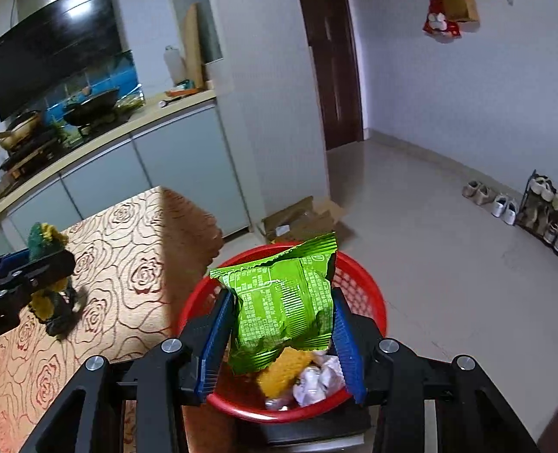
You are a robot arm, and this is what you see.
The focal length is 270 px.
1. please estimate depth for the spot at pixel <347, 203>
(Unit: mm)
1511
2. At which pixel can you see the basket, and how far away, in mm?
<370, 293>, 247 millimetres
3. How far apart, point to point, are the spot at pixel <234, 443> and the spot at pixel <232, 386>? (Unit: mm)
99
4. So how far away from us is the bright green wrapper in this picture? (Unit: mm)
101
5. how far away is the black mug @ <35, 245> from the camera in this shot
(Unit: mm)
not in view
